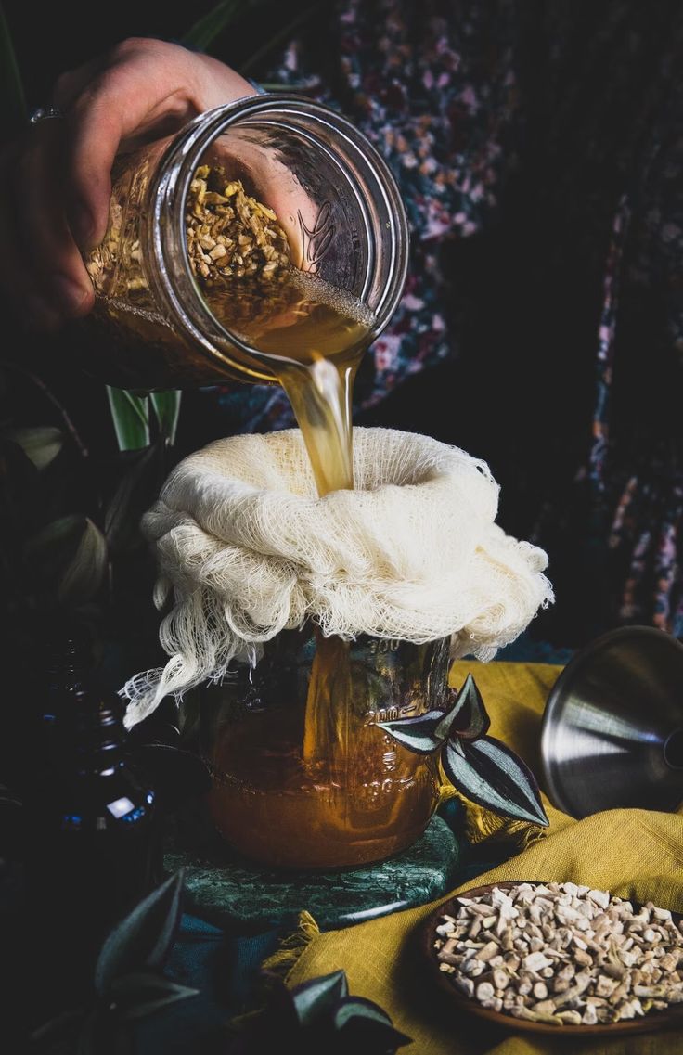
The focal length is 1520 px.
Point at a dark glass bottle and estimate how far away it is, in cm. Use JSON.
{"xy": [84, 824], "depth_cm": 41.6}
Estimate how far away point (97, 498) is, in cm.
51.0
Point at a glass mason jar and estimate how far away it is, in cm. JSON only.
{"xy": [283, 179], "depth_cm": 51.7}
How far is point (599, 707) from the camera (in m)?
0.551
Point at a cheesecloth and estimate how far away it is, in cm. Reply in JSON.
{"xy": [330, 555], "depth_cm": 45.4}
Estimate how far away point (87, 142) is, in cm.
45.1
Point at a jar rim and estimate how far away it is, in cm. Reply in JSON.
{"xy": [179, 189], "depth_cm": 45.1}
